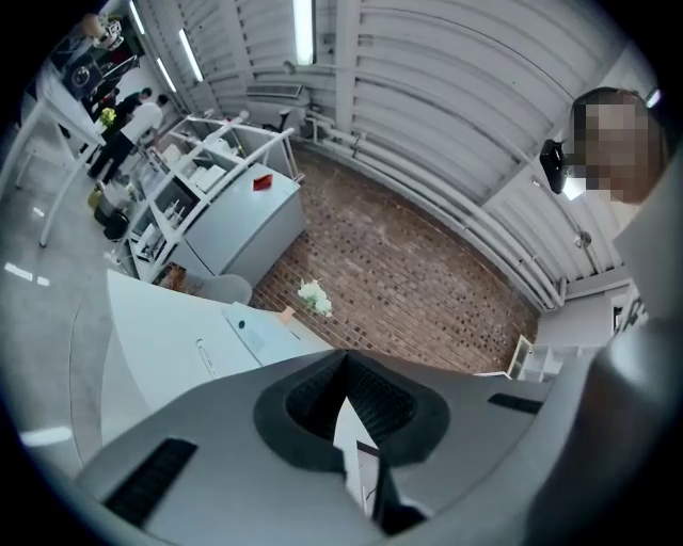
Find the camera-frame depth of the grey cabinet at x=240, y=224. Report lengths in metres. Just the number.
0.99

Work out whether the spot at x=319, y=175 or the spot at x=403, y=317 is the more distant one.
spot at x=319, y=175

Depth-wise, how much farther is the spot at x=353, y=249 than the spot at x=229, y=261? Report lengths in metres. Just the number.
0.71

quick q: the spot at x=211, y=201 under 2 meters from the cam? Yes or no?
Yes.

